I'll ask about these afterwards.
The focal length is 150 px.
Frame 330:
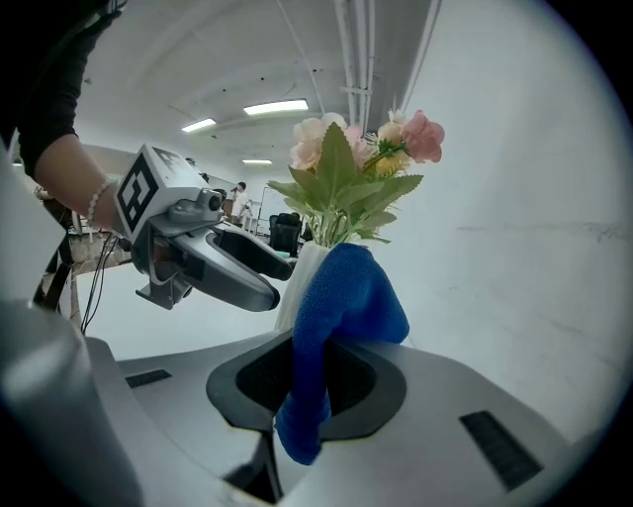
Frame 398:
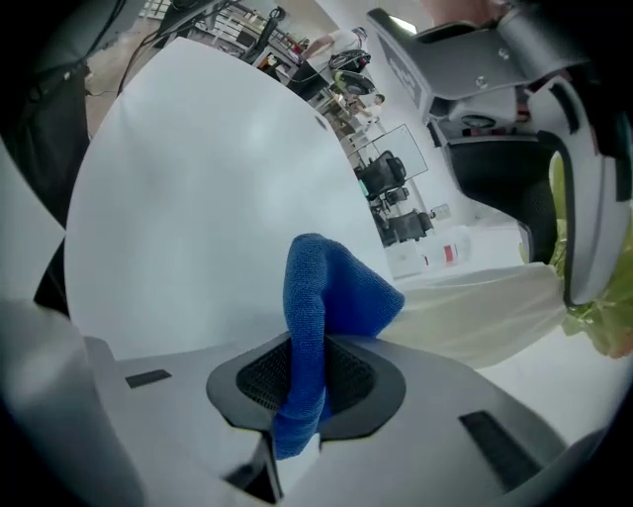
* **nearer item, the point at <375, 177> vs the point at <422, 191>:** the point at <375, 177>
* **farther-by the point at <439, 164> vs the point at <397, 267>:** 1668mm
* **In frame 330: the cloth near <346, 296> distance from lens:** 79mm
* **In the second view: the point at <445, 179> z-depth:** 2824mm
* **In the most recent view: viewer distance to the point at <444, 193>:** 2923mm
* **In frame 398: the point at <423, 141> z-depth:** 2882mm
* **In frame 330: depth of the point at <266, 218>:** 3741mm
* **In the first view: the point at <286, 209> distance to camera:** 3732mm
